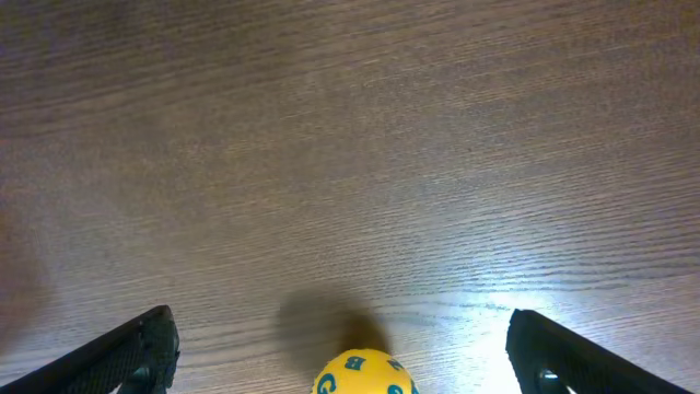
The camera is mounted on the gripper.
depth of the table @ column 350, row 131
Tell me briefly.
Around 0.211 m.

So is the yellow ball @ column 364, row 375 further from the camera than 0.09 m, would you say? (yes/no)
yes

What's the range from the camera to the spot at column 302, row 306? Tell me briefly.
Roughly 0.231 m from the viewpoint.

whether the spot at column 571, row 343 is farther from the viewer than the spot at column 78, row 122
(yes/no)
no

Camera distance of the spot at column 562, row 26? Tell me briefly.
Approximately 0.201 m.

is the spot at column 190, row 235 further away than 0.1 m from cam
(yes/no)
yes

